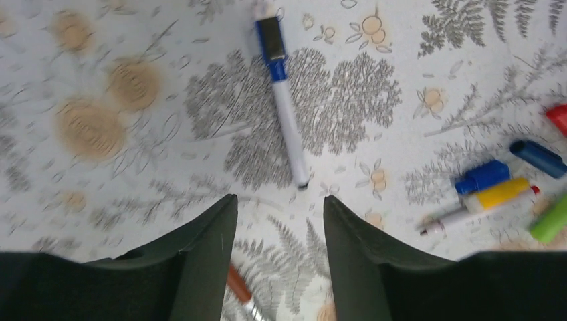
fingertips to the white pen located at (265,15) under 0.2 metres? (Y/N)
Y
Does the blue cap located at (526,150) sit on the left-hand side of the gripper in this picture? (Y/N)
N
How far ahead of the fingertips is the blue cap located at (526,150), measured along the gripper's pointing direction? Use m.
The blue cap located at (526,150): 0.049 metres.
